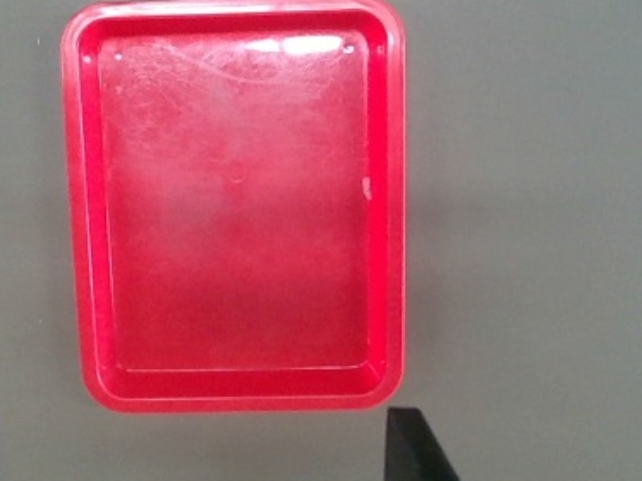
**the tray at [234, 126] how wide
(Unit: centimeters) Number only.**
26.3

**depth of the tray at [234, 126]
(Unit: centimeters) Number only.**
54.6

